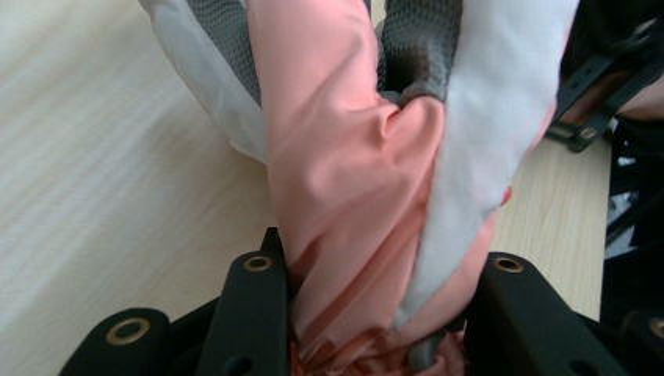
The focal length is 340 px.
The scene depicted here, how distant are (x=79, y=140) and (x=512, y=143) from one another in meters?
0.161

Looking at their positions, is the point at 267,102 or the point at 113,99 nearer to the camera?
the point at 267,102

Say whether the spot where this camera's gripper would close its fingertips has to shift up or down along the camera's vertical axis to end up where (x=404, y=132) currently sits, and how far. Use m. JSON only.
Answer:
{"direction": "up", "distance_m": 0.018}

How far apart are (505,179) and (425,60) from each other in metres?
0.028

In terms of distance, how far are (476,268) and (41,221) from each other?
15.3cm

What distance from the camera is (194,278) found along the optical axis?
14.5cm

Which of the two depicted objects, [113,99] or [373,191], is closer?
[373,191]

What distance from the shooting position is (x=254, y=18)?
0.232 ft

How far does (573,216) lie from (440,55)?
0.260 meters

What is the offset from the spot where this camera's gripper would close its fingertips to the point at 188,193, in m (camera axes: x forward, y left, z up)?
(0.041, 0.075, 0.005)

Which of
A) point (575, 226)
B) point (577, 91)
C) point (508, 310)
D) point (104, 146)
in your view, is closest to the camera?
point (508, 310)

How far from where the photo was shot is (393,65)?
0.248ft

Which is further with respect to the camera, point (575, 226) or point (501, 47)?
point (575, 226)

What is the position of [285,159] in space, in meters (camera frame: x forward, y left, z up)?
(0.070, 0.010, 0.006)

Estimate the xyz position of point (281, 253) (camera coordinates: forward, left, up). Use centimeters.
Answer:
(8.1, 1.2, -1.5)

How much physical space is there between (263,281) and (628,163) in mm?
400

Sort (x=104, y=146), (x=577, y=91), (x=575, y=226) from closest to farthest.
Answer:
(x=104, y=146), (x=577, y=91), (x=575, y=226)

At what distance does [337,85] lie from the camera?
6.7 centimetres

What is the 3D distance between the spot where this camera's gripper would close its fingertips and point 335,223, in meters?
0.046

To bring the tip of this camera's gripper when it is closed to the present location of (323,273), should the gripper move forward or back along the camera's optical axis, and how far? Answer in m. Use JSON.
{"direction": "back", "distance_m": 0.044}

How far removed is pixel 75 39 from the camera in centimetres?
15.3

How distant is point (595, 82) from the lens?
0.612 feet

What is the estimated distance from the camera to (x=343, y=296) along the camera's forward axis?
6.9 centimetres

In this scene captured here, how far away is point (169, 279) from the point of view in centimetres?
14.1

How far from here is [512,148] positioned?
0.210 ft

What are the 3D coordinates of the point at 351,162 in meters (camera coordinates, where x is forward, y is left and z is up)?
(0.066, -0.004, 0.005)

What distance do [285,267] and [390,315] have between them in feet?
0.082
